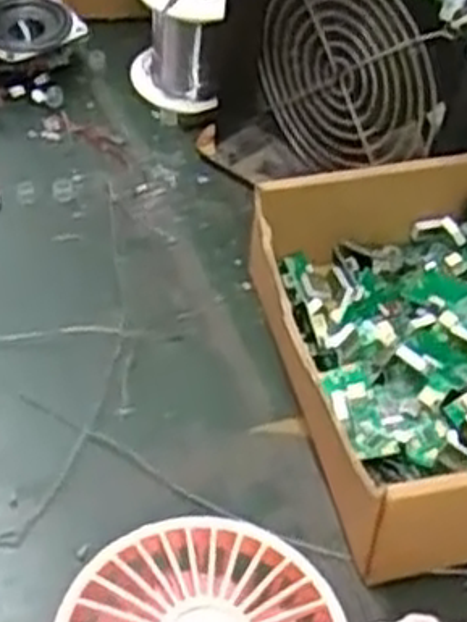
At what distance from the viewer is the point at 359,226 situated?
0.484 metres

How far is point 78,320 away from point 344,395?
5.02 inches

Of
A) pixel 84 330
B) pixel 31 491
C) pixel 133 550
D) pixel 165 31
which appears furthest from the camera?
pixel 165 31

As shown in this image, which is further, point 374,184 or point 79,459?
point 374,184

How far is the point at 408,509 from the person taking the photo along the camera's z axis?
366 mm

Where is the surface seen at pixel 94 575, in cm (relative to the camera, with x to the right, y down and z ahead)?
(-4.3, 8.1, 34.5)

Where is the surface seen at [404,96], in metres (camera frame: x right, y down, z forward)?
(0.077, -0.097, 0.483)

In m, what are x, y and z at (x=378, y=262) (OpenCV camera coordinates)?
(0.064, -0.021, 0.477)

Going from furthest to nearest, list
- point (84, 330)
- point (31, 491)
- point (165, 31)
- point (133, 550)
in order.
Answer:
1. point (165, 31)
2. point (84, 330)
3. point (31, 491)
4. point (133, 550)

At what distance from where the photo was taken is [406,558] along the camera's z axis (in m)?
0.389

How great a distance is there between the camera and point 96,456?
0.430 m

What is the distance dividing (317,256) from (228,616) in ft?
0.626

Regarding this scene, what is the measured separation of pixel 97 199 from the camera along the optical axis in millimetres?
523

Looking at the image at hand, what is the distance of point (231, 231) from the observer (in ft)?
1.682

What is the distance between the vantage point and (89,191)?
1.724 feet

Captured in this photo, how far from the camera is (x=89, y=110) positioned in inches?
22.81

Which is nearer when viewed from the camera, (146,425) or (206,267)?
(146,425)

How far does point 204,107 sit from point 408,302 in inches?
6.84

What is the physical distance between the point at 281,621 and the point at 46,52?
35.6 cm

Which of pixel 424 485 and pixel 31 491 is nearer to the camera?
pixel 424 485

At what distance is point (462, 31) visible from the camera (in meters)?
0.432

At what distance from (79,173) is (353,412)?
0.207m

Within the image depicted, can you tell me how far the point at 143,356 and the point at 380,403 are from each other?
10.7 cm
